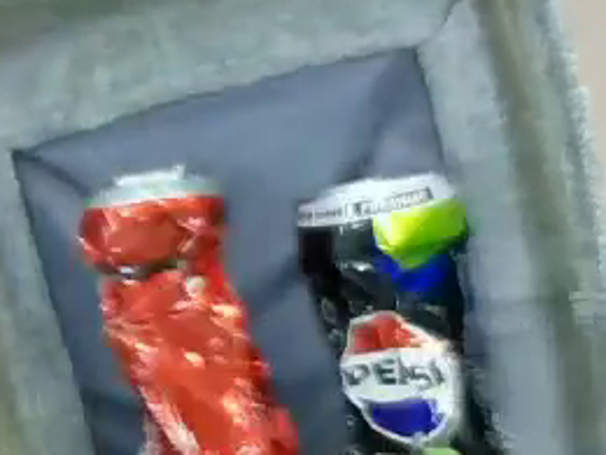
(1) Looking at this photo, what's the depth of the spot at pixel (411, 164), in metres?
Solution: about 0.320 m
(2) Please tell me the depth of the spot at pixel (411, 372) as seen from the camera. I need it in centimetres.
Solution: about 28.2 cm
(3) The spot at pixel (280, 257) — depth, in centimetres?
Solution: about 32.1 cm
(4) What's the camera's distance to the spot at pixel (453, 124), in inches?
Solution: about 12.5 in
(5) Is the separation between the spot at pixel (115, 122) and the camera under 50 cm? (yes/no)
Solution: yes
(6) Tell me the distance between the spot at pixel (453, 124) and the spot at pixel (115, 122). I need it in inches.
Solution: about 5.1 in
